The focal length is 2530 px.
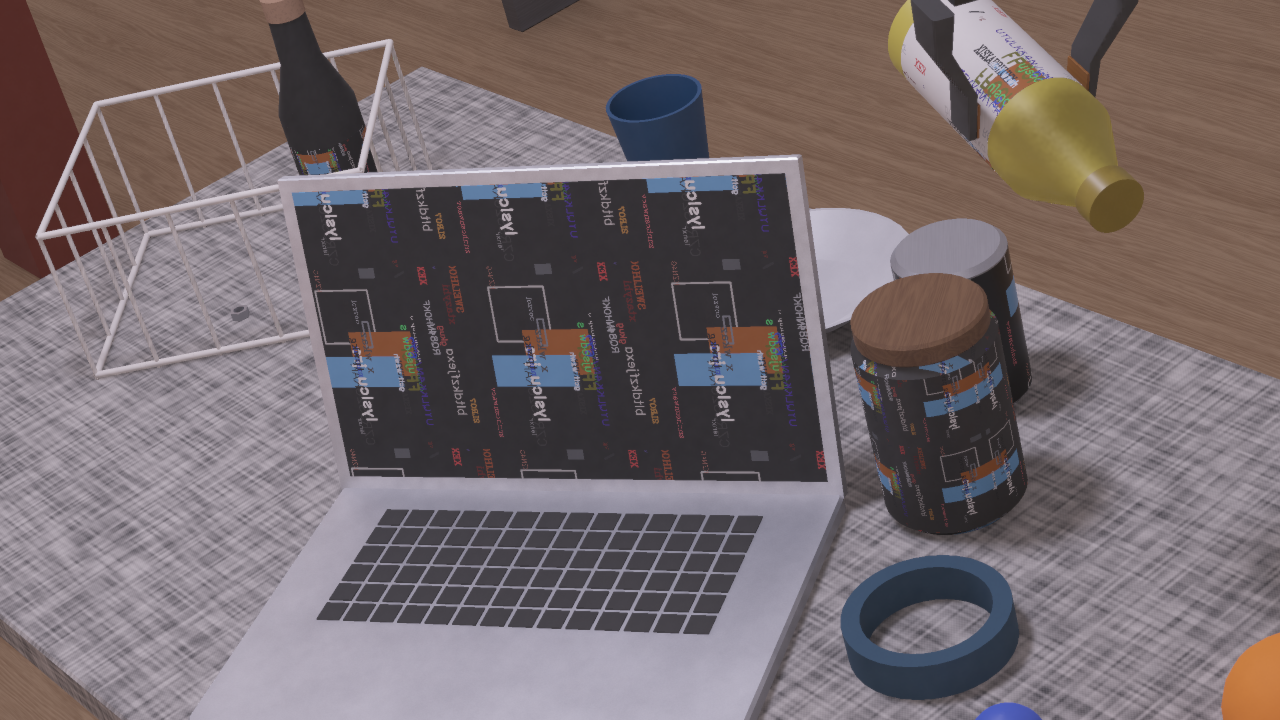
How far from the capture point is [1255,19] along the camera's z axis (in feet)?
11.468

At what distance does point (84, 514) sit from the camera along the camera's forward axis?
5.803ft

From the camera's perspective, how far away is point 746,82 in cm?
370.3

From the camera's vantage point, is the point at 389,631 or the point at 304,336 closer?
the point at 389,631

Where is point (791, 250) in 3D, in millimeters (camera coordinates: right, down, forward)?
(90, -65, 1508)

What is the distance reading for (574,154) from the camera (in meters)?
2.054

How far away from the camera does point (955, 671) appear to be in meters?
1.389

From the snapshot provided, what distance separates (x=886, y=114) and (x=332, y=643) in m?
2.099

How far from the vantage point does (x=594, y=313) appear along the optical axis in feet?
5.164

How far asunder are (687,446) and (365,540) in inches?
8.78

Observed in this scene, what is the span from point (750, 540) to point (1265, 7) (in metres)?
2.218

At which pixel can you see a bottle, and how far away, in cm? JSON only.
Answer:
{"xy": [1025, 114], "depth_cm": 123.1}

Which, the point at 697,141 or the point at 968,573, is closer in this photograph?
the point at 968,573

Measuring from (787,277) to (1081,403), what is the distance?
222 mm

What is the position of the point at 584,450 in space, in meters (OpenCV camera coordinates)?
(-0.035, 0.058, 1.614)

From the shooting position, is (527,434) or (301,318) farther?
(301,318)

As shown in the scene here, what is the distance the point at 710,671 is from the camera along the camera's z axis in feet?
4.740

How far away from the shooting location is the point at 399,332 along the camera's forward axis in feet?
5.358
